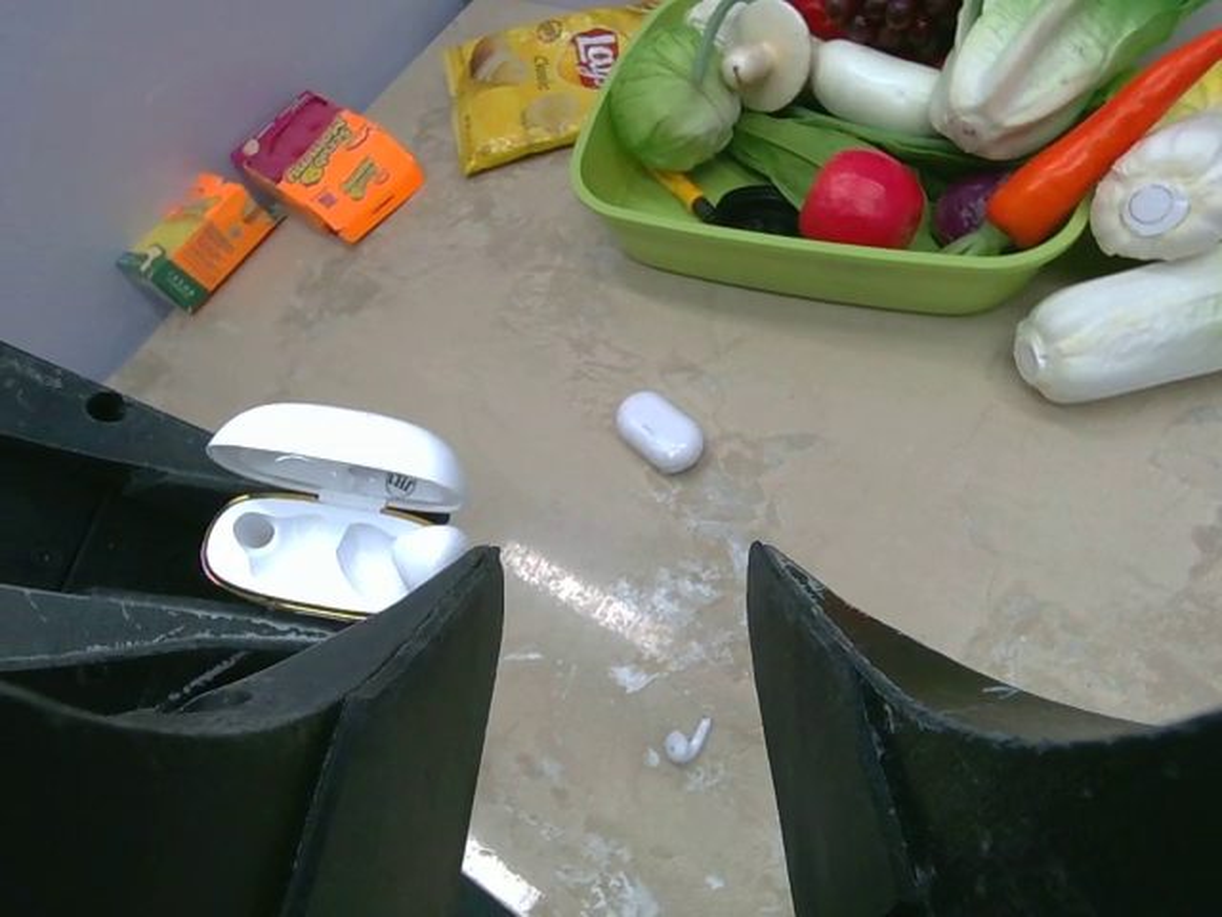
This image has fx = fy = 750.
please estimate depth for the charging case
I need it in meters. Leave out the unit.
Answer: 0.154
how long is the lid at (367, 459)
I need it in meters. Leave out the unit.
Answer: 0.050
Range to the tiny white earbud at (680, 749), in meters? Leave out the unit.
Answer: 0.415
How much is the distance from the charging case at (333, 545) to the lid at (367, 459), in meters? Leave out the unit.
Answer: 0.022
